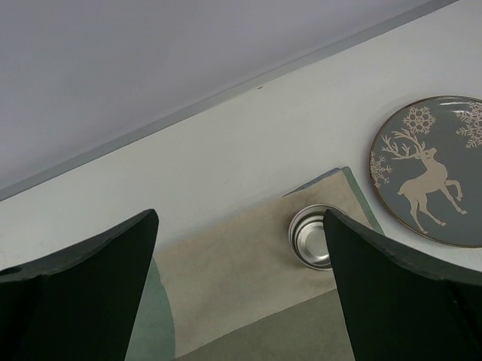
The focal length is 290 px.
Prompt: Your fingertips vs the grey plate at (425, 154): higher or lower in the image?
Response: Lower.

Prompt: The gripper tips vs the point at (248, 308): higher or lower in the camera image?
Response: Higher.

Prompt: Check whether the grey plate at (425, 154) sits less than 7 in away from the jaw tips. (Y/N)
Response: N.

